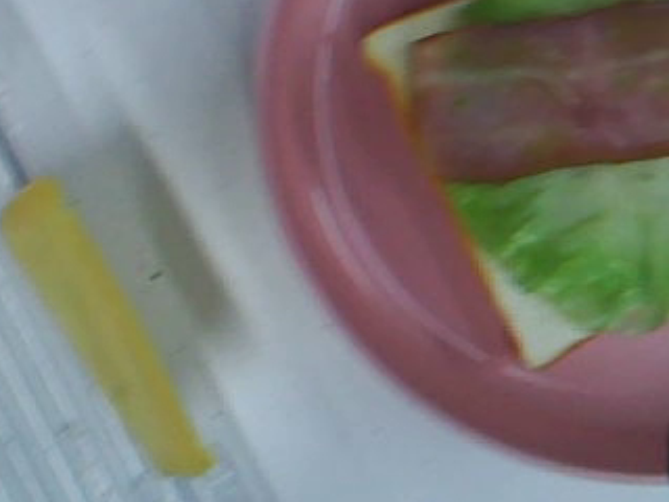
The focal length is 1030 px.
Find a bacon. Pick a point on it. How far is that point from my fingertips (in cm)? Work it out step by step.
Where the fingertips would meet: pixel (265, 400), depth ≈ 12.1 cm
Bacon: pixel (638, 80), depth ≈ 28.5 cm
Forward = object depth − fingertip depth = 28.5 − 12.1 = 16.4 cm
Right of the fingertips ≈ 10.3 cm
Down from the fingertips ≈ -4.5 cm
Straight-line distance = √(forward² + right² + down²) = √(16.4² + 10.3² + (-4.5)²) = 19.9 cm
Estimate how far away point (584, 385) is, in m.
0.310
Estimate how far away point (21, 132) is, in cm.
32.9
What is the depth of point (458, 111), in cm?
28.7
